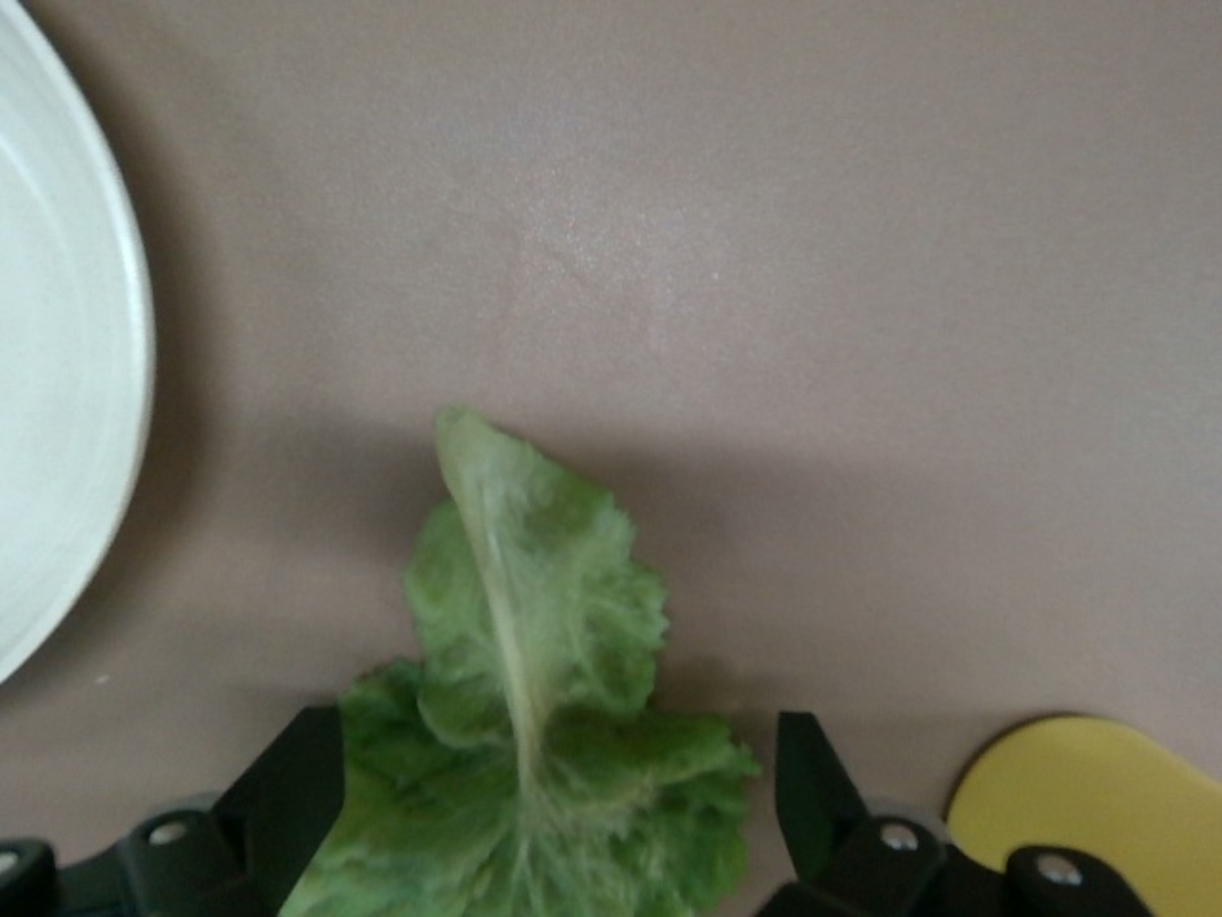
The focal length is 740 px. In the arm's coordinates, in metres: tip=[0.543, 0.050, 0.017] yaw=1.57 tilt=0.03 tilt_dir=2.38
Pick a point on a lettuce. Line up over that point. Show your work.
Lettuce: pixel (520, 782)
Spot straight below the gripper: (567, 719)
Offset right in the picture ≈ -0.011 m
Offset up in the picture ≈ -0.015 m
Picture right, in the arm's axes = (cos(yaw), sin(yaw)) = (cos(1.57), sin(1.57)) = (0.001, 1.000)
Picture up, in the arm's axes = (-sin(yaw), cos(yaw)) = (-1.000, 0.001)
Move = offset right · picture right + offset up · picture up = -0.011 · (0.001, 1.000) + (-0.015) · (-1.000, 0.001) = (0.015, -0.011) m
Goal = tip + move = (0.543, 0.050) + (0.015, -0.011) = (0.558, 0.039) m
Distance to move = √(0.015² + (-0.011)²) = 0.019 m
Lined up before moving (within 0.02 m)? 0.019 < 0.02, so yes
